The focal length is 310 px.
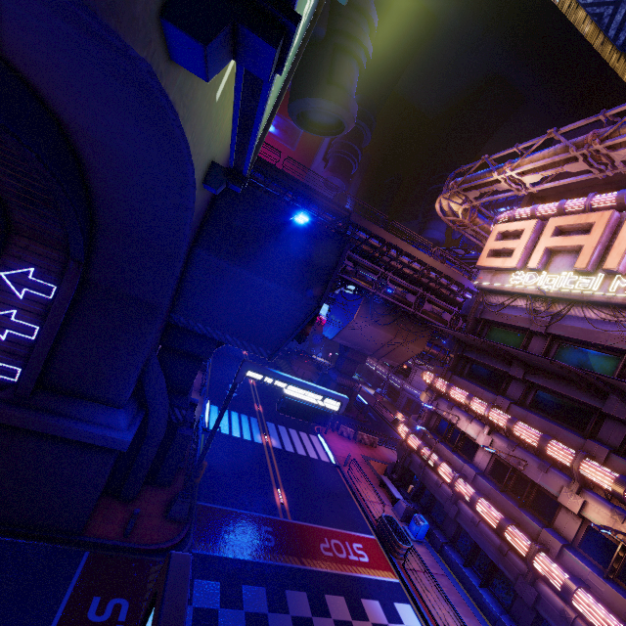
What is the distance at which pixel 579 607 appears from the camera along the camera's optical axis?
12.2 metres

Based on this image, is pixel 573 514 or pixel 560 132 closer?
pixel 573 514

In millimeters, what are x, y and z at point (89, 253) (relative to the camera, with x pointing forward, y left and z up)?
(9570, 6834, 1809)

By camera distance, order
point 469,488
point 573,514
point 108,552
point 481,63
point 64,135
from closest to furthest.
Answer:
point 64,135
point 108,552
point 573,514
point 469,488
point 481,63

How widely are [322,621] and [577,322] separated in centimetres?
1873

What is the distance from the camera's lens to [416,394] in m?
51.3

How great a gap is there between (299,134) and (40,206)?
2799 inches

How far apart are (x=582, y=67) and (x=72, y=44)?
9350 cm

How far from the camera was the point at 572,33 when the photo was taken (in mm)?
60188

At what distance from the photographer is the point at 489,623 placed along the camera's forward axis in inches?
600

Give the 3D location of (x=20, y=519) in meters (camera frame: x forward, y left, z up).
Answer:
(10.21, 9.56, -6.75)

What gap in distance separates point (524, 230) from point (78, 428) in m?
25.4

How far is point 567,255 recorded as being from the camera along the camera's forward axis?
1791 cm

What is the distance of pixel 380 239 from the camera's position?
1141 inches

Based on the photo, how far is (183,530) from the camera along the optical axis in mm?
12773

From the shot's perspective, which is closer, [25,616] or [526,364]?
[25,616]

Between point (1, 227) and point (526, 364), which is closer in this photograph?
point (1, 227)

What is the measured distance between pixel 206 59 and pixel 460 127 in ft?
278

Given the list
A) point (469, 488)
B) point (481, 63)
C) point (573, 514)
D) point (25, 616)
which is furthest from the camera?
point (481, 63)

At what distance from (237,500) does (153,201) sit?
1493cm

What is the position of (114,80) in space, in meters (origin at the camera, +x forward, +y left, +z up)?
(3.23, 2.04, 2.39)

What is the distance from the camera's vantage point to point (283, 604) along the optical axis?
1182cm

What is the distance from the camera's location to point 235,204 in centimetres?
1061
